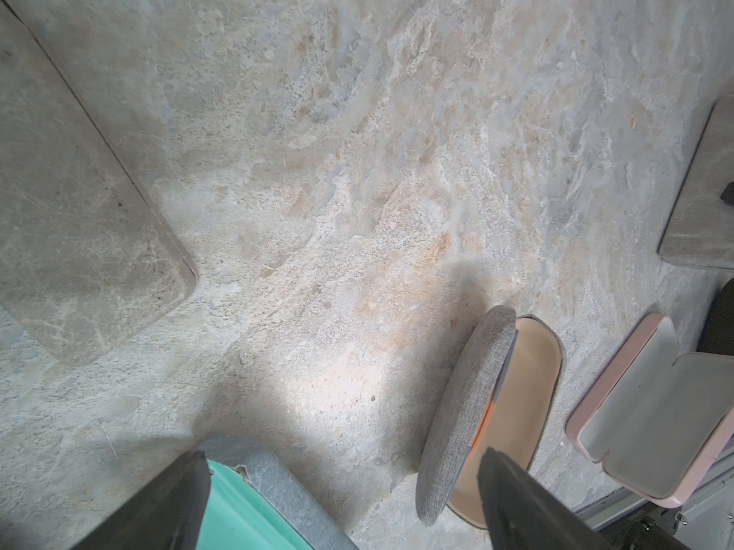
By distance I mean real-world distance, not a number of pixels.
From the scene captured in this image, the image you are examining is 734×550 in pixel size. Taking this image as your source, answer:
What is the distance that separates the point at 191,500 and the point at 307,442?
148mm

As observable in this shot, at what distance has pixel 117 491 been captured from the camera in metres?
0.170

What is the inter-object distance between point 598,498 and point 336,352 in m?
0.413

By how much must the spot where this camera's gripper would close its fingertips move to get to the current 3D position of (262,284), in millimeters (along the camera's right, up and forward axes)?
(-59, 48, 94)

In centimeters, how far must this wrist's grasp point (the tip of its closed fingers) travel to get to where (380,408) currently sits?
15.1

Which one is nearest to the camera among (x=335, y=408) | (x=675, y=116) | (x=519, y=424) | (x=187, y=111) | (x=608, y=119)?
(x=187, y=111)

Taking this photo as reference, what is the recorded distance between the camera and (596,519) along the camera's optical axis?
1.278 ft

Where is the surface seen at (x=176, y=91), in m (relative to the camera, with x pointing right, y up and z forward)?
(-0.098, 0.088, 0.155)

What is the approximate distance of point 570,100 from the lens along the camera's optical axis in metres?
0.260

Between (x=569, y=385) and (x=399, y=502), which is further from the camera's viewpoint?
(x=569, y=385)

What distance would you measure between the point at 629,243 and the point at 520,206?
151 millimetres

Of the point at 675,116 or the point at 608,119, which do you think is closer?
the point at 608,119

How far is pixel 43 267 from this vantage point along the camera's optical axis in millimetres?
119

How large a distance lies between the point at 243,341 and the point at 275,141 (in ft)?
0.376

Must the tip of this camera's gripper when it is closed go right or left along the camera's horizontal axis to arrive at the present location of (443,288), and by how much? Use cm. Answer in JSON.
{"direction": "right", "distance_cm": 6.4}

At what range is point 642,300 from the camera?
34.9cm

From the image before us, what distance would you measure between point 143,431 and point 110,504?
47 millimetres

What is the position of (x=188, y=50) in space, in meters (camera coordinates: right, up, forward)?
(-0.092, 0.107, 0.155)

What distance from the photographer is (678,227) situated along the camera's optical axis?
32.9 centimetres

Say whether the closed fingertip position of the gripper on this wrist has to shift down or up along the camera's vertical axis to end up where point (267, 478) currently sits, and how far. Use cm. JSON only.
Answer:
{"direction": "down", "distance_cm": 4.2}

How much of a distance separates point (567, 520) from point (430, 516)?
0.600 feet

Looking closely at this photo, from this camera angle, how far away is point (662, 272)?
355 mm

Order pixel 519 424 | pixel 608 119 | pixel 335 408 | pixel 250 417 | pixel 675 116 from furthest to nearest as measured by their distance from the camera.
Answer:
pixel 675 116
pixel 608 119
pixel 519 424
pixel 335 408
pixel 250 417

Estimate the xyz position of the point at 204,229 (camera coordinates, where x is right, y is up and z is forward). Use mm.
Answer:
(-93, 24, 170)

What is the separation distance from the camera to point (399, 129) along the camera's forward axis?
0.679 ft

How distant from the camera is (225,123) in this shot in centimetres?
16.7

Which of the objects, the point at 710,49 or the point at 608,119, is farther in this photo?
the point at 710,49
